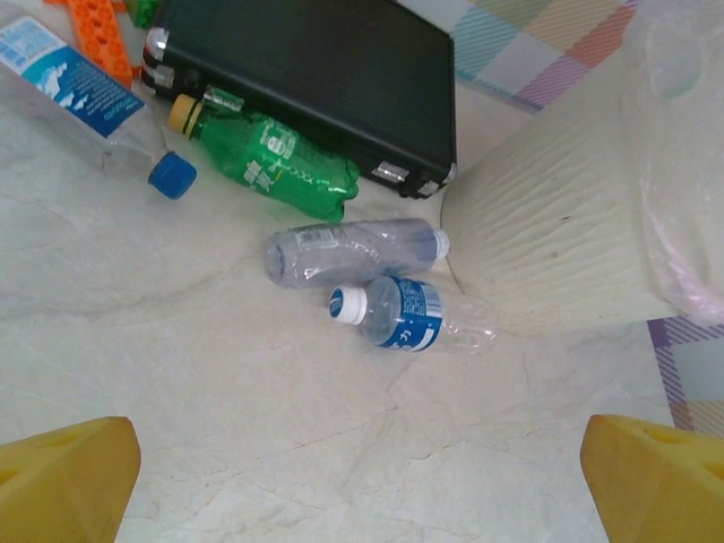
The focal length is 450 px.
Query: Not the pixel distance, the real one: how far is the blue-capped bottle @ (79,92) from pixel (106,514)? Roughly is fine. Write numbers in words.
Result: Thirty centimetres.
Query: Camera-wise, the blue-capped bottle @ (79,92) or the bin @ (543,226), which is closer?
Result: The blue-capped bottle.
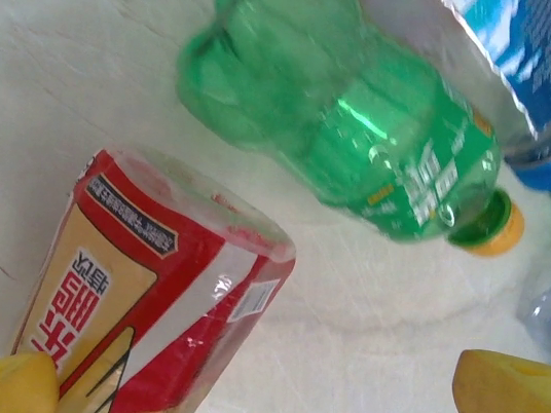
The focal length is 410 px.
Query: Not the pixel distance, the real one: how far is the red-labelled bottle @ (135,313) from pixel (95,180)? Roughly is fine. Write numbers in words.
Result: Three centimetres.
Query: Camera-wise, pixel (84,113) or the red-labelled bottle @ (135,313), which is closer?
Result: The red-labelled bottle @ (135,313).
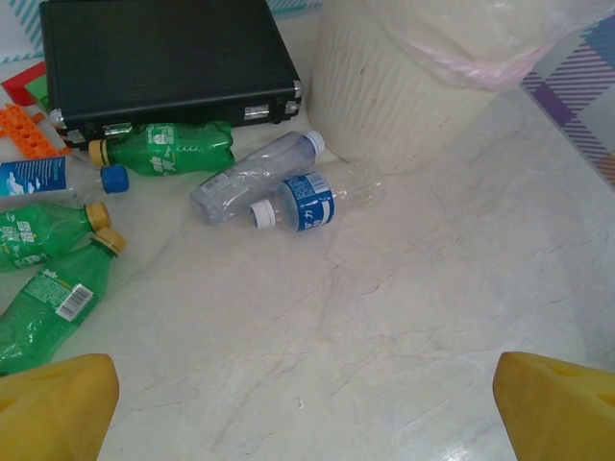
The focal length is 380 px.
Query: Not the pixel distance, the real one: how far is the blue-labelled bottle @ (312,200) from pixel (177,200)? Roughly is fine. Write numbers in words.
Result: Seventeen centimetres.
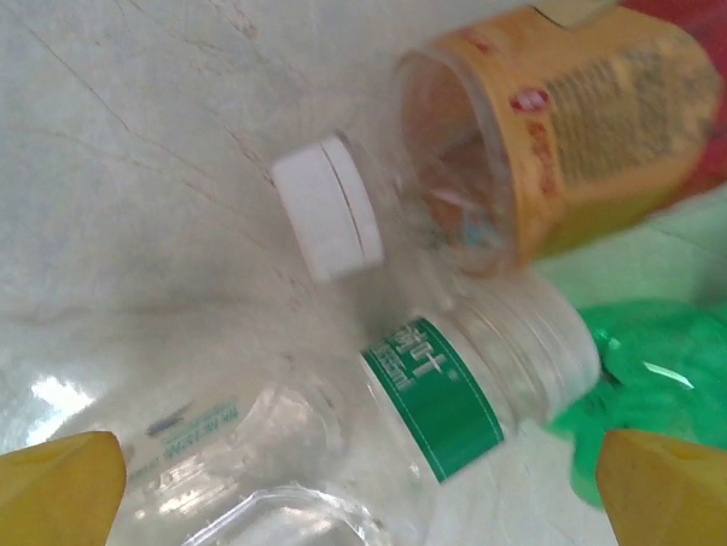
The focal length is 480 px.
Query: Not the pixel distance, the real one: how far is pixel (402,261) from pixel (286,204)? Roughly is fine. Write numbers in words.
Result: Five centimetres.
